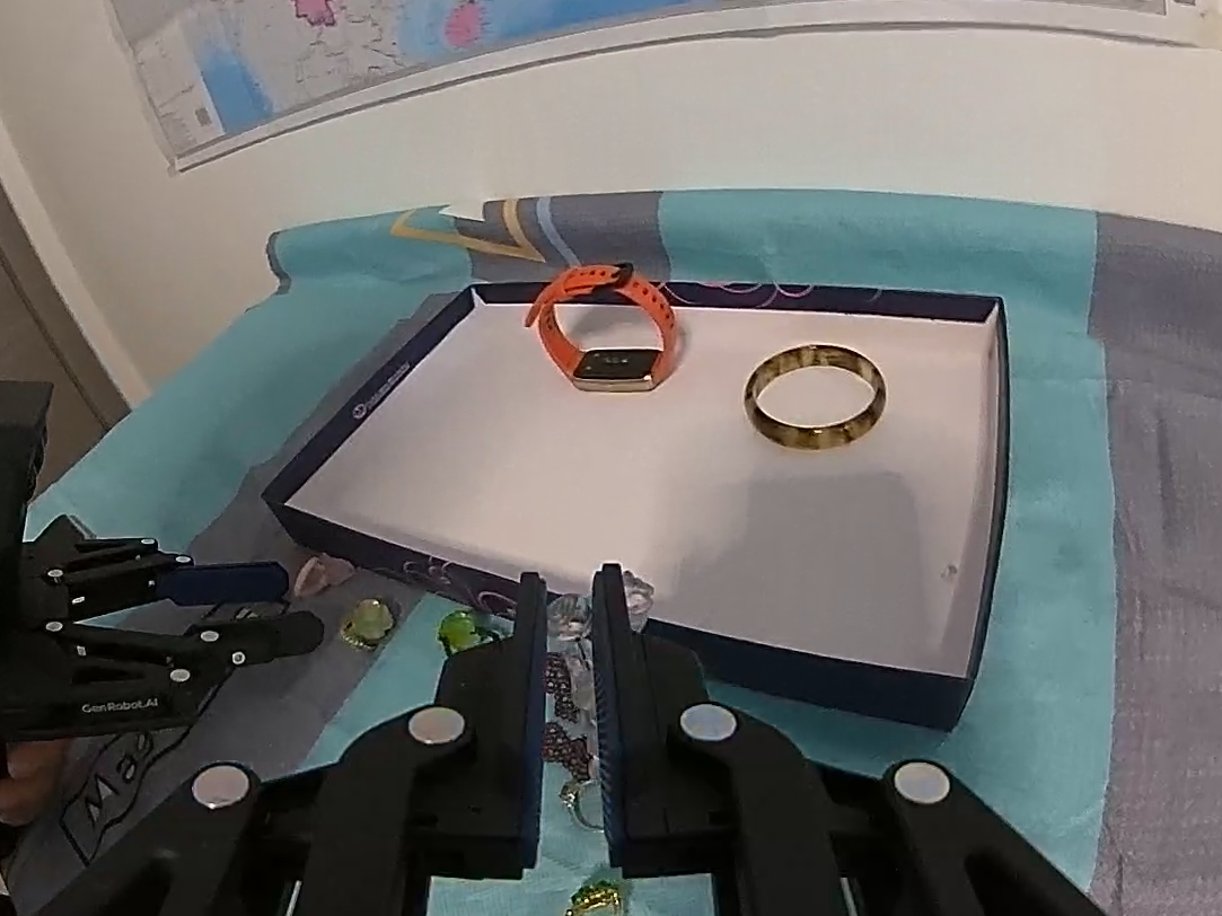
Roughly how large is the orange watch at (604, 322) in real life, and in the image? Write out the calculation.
True size ≈ 6.8 cm
Opposite edges: (564, 272), (655, 386)
Size in pixels = √((655 - 564)² + (386 - 272)²) = 146 px
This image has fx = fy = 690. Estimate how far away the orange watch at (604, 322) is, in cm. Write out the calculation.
Depth = focal length · true size / size in pixels = 690 · 6.8 / 146 = 32.1 cm
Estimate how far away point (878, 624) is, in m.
0.201
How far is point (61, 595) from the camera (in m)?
0.214
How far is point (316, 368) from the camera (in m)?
0.465
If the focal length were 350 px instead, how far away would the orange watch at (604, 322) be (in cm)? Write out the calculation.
Depth = focal length · true size / size in pixels = 350 · 6.8 / 146 = 16.3 cm
